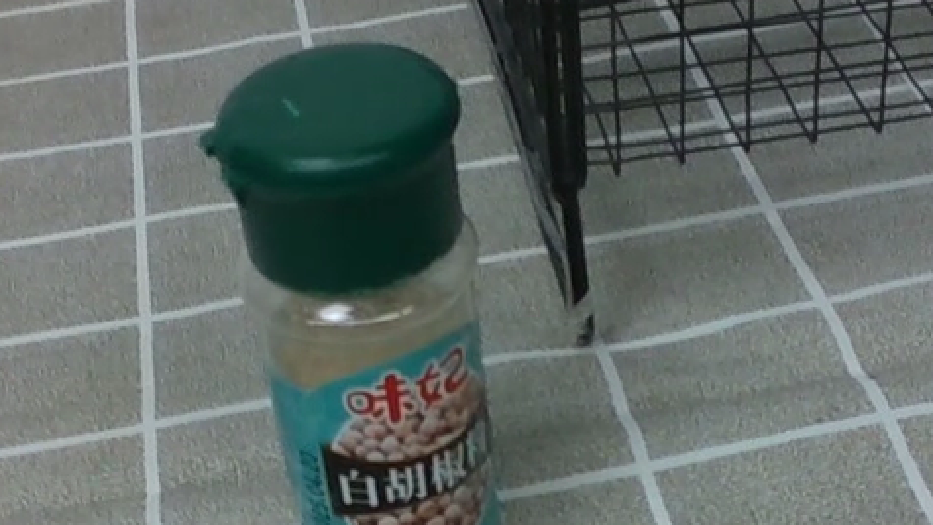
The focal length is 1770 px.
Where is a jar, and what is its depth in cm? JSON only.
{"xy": [329, 140], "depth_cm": 25.2}
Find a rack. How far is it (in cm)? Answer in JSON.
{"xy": [810, 2], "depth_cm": 46.7}
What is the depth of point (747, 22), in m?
0.460
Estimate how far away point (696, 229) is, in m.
0.399
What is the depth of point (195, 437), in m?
0.364
